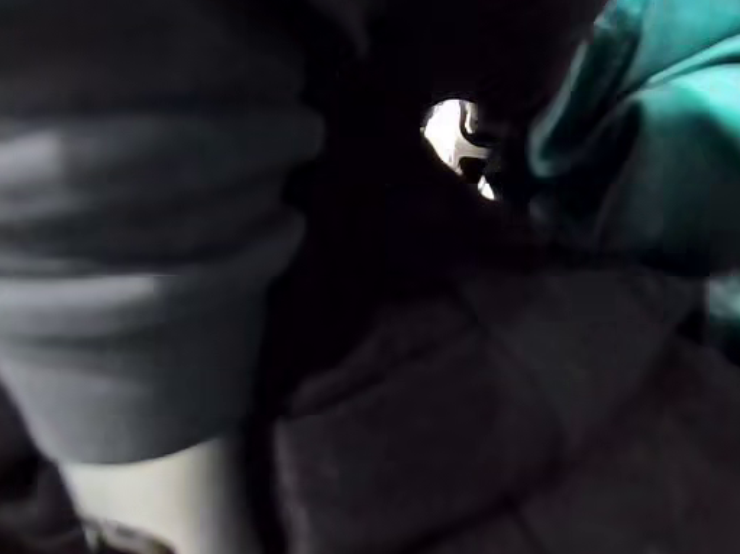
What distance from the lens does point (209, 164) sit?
44mm

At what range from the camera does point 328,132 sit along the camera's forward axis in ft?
0.216

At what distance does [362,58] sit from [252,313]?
0.135 ft

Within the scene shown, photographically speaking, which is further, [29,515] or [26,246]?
[29,515]

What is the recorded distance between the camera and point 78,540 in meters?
0.078

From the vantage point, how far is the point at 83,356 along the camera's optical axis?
2.03 inches

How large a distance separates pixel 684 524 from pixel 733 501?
0.62 inches

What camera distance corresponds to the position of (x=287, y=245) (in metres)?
0.062

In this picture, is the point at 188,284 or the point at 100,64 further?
the point at 188,284

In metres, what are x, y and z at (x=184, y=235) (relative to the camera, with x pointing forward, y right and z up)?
(0.063, -0.027, 0.006)

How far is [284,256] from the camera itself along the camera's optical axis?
0.064m

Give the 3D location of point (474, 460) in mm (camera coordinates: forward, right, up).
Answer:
(73, 17, -31)

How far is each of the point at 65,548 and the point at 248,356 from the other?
0.048 metres

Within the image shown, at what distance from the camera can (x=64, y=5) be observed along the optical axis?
3.1 cm

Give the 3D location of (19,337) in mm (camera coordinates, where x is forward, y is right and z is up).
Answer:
(46, -37, -6)

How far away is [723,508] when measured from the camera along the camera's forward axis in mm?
101

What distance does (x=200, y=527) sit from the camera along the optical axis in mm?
63

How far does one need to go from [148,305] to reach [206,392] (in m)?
0.015

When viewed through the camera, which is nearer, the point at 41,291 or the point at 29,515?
the point at 41,291

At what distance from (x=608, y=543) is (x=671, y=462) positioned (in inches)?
2.09
